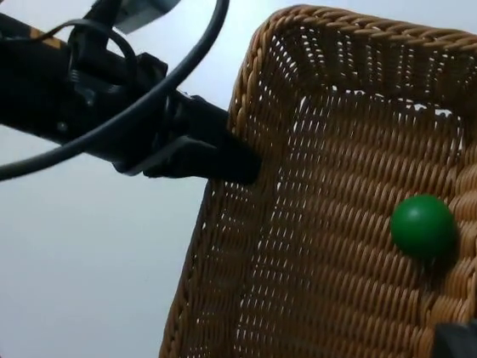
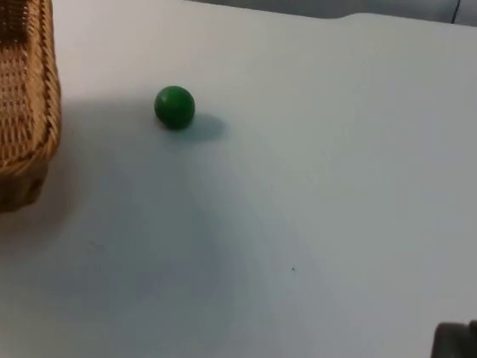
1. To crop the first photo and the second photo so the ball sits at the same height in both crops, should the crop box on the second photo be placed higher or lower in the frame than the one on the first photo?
higher
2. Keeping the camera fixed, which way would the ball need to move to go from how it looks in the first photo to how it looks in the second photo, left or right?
left
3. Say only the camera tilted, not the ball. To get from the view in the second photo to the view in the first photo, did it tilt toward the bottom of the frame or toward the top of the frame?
toward the top of the frame
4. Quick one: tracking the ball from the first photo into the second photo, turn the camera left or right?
left
